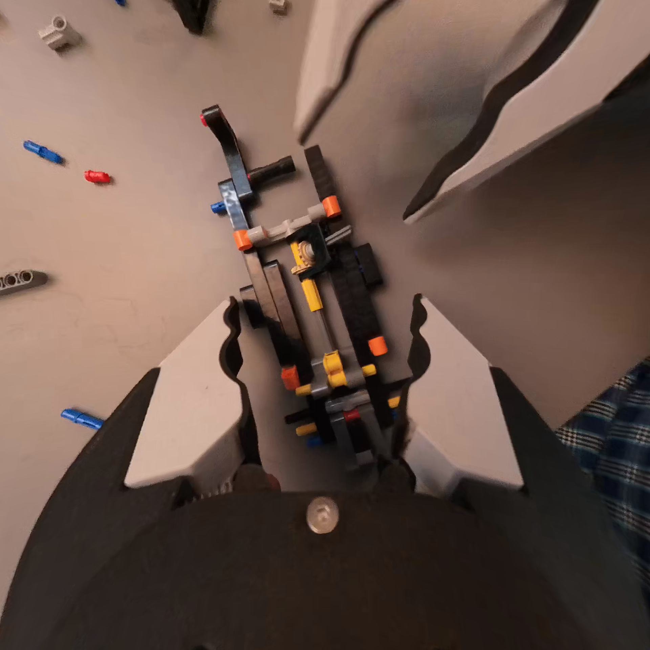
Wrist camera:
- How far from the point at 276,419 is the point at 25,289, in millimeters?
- 155 mm
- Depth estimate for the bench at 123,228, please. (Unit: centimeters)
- 15.0 cm
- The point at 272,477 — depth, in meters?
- 0.153 m
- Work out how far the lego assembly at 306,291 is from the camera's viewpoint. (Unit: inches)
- 5.7 in
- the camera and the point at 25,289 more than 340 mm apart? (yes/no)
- No
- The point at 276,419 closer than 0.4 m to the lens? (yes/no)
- Yes
